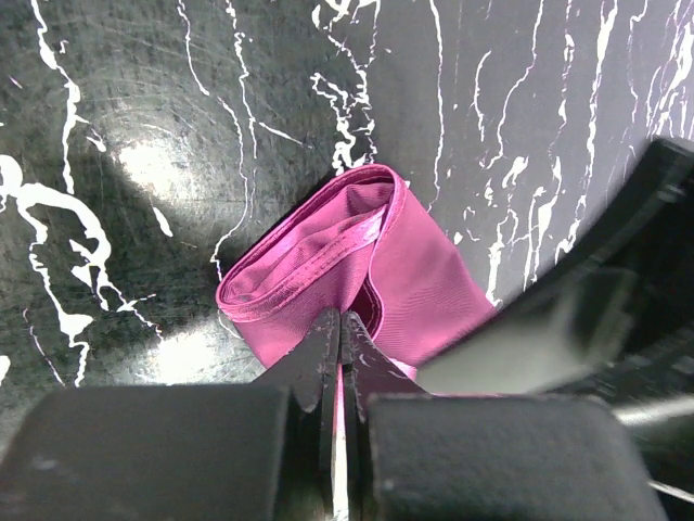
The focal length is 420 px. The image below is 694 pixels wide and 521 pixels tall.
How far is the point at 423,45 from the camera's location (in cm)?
17.1

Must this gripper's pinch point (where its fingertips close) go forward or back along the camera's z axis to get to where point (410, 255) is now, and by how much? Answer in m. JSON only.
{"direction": "forward", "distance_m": 0.024}

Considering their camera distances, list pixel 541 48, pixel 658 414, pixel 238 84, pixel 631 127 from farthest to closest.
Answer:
pixel 631 127 > pixel 541 48 > pixel 238 84 > pixel 658 414

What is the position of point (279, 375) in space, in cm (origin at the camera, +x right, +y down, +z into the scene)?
(-1.4, 2.3, 8.7)

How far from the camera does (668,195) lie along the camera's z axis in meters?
0.127

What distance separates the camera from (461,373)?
6.32 inches

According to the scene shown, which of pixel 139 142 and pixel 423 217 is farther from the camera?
pixel 423 217

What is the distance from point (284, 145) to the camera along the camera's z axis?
0.149 meters

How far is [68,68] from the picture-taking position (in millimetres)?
108

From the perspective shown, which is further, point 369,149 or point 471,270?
point 471,270

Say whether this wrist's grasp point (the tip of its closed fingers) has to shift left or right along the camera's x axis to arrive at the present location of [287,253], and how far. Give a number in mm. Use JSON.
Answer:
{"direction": "left", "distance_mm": 19}

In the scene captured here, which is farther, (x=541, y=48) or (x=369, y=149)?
(x=541, y=48)

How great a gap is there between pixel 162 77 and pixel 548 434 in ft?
0.429

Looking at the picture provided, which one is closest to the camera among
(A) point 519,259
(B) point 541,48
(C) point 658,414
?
(C) point 658,414

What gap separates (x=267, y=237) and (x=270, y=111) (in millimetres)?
43

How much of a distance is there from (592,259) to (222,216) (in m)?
0.124

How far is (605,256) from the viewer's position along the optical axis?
135mm

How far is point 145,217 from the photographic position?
0.129m

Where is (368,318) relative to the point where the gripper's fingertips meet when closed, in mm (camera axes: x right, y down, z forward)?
(9, 0, 5)

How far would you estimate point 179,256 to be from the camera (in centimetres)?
13.8

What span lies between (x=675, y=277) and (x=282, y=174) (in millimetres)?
137

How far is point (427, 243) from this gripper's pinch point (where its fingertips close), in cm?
5.3

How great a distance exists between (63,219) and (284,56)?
0.276 ft

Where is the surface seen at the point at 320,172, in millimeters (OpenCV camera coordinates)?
(-11, -35, 160)

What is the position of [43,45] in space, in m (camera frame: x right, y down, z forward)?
(-0.076, -0.054, 0.104)

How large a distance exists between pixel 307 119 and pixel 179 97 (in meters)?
0.044

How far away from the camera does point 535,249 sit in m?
0.265
